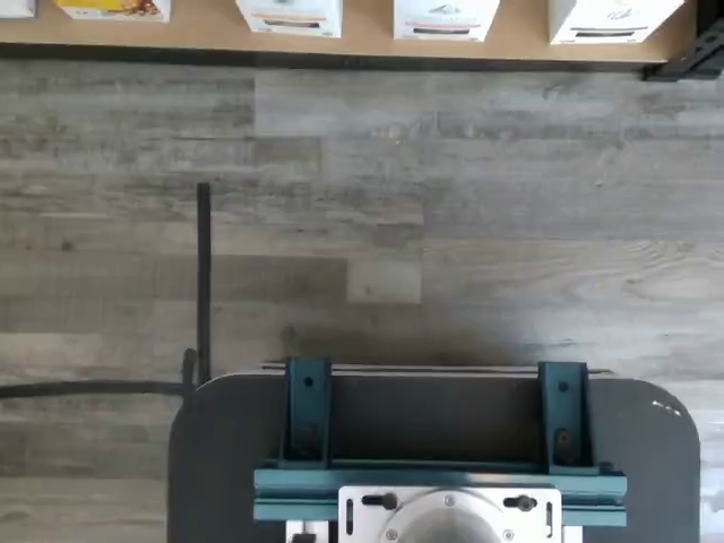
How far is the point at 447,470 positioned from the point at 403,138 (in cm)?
53.2

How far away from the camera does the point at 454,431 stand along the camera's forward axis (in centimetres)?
64.7

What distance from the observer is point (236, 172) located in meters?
0.986

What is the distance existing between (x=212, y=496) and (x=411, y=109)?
0.594 metres

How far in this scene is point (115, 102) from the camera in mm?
991

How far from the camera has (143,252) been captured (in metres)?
0.990

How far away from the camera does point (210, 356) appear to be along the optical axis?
988 millimetres

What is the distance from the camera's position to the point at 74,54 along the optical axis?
968 mm

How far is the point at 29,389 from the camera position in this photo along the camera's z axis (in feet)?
3.270

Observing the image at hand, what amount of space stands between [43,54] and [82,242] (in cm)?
26.9

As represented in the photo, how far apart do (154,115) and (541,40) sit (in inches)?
21.63

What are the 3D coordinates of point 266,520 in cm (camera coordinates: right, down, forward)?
(-9.2, 20.7, 59.9)

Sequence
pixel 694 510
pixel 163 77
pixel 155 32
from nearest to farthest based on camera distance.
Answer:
pixel 694 510
pixel 155 32
pixel 163 77

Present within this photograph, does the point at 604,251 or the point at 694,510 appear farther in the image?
the point at 604,251

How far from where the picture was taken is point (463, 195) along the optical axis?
97.5 cm

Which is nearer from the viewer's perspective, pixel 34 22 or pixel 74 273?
pixel 34 22

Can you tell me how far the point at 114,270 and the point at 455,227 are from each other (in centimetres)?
49.6

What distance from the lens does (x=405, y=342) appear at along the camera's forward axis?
97.8 centimetres

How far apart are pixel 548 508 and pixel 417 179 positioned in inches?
21.03

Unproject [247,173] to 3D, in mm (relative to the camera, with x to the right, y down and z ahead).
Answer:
(-180, -159, 985)

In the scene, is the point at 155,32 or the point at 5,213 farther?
the point at 5,213

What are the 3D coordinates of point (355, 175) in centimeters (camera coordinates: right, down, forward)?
(-2.3, -15.6, 98.0)

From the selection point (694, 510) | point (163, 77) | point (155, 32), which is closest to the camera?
point (694, 510)
